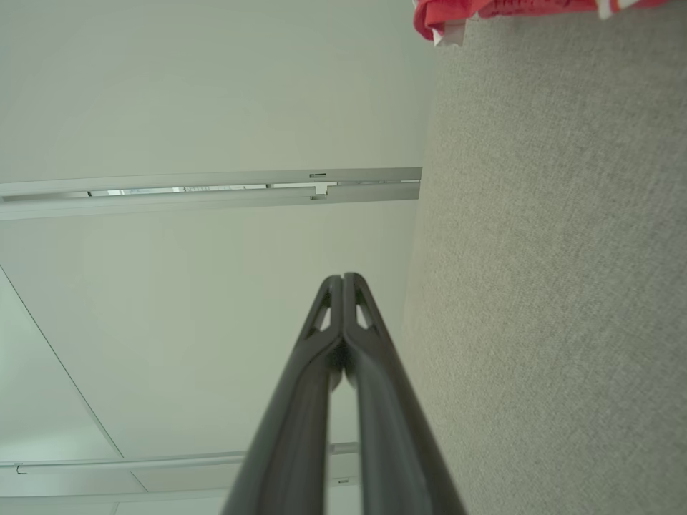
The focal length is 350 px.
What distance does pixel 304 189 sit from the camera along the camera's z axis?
73.3 cm

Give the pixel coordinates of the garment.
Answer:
[517,8]

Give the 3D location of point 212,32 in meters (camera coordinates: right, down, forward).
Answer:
(-0.226, -0.392, 0.597)

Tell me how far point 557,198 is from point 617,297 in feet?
0.194

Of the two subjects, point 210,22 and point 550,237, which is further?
point 210,22

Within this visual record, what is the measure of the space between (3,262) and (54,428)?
0.563 meters

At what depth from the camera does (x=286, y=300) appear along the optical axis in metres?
0.871

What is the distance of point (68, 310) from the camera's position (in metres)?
0.797

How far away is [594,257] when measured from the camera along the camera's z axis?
16.4 centimetres

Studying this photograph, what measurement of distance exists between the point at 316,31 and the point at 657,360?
674mm

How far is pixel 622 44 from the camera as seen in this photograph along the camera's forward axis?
0.143 metres

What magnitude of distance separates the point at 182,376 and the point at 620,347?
1.006 meters

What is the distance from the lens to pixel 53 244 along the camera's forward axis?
0.722 m

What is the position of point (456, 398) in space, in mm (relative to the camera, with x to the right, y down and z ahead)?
(104, 129, 324)

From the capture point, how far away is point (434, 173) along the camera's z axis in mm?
372

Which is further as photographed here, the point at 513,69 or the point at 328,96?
the point at 328,96

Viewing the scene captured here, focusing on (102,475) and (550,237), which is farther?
(102,475)

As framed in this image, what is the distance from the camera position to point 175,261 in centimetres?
77.7
